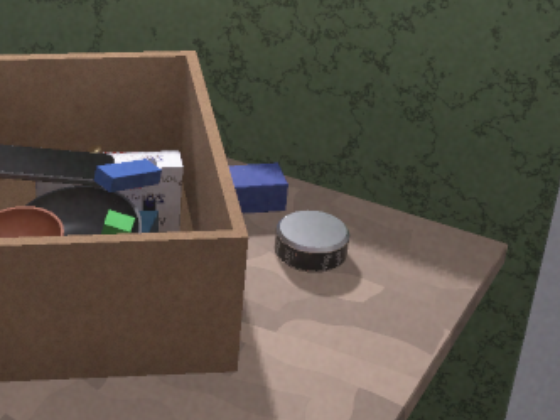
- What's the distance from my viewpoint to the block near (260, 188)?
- Around 1.66 meters
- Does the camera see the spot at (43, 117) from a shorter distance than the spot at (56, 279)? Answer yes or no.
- No
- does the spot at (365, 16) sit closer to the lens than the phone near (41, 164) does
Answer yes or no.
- No
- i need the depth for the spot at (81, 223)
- Around 1.48 meters
